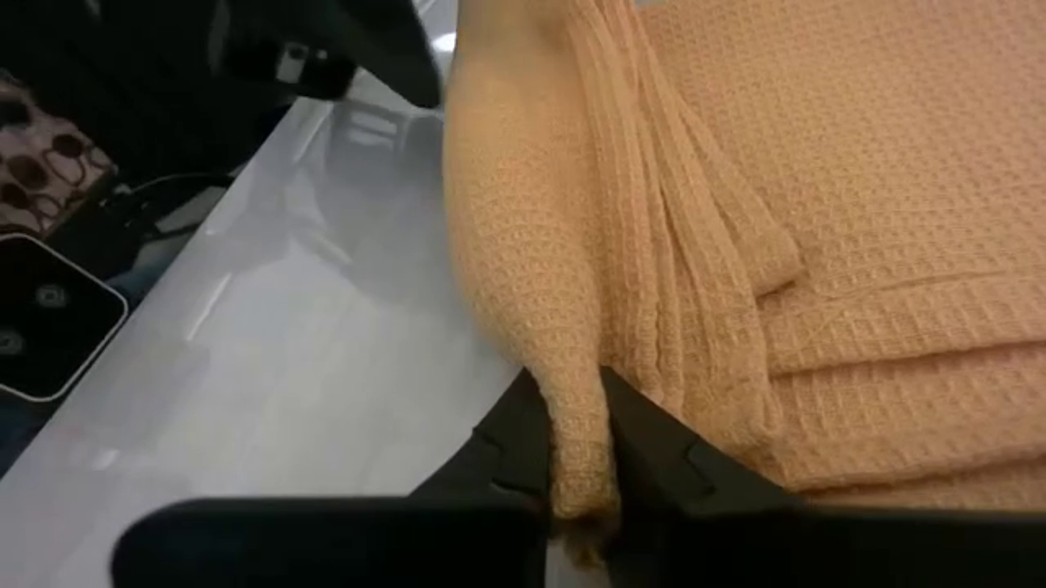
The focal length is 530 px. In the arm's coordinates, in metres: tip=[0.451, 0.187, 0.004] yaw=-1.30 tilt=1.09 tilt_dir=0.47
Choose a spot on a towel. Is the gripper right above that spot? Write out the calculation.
Towel: at (576, 410)
Where the gripper would land: (576, 386)
Error right in the picture: about 0.005 m
Error up in the picture: about -0.016 m
Picture right, in the arm's axes = (cos(yaw), sin(yaw)) = (cos(-1.30), sin(-1.30)) = (0.267, -0.964)
Picture up, in the arm's axes = (-sin(yaw), cos(yaw)) = (0.964, 0.267)
Move = error right * picture right + error up * picture up = 0.005 * (0.267, -0.964) + (-0.016) * (0.964, 0.267) = (-0.014, -0.009) m
Goal = tip + move = (0.451, 0.187) + (-0.014, -0.009) = (0.437, 0.178) m
Length of the move = sqrt((-0.014)^2 + (-0.009)^2) = 0.017 m
Lined up (within 0.02 m)? 0.017 < 0.02, so yes
